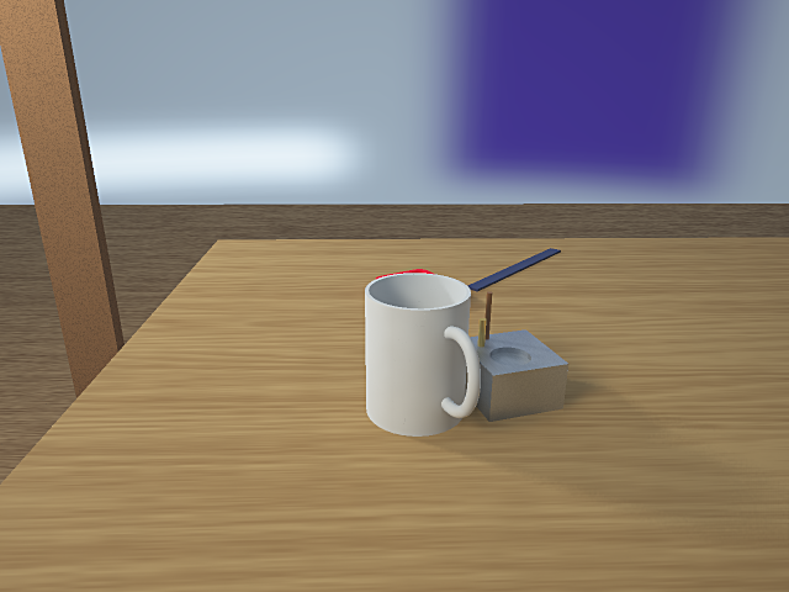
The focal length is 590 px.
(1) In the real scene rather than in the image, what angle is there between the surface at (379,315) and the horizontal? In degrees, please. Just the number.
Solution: 90
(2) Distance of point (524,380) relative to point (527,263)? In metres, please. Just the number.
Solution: 0.43
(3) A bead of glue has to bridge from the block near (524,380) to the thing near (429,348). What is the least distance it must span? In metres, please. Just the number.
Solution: 0.01
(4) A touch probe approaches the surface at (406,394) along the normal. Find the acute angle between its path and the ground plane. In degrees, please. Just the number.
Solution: 0
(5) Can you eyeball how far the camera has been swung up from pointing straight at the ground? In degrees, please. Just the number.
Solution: 69
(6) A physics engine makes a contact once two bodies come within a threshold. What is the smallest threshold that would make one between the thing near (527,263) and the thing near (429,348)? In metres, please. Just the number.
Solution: 0.26
